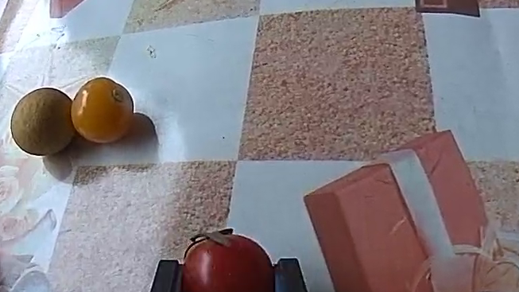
Operator: After mirroring the image left-to-right, which would appear higher, the small orange fruit @ column 102, row 114 or the red tomato @ column 226, row 269?
1: the red tomato 2: the small orange fruit
Robot: 2
Operator: Reading the picture like a line of English text, which of the red tomato @ column 226, row 269 or the tan fruit @ column 40, row 118 would you reach first?
1: the red tomato 2: the tan fruit
Robot: 2
Operator: If I nudge the red tomato @ column 226, row 269 closer to the tan fruit @ column 40, row 118, which way does it travel in the photo, right or left?
1: right 2: left
Robot: 2
Operator: Reading the image from its top edge downward, does the red tomato @ column 226, row 269 come before the small orange fruit @ column 102, row 114?
1: yes 2: no
Robot: 2
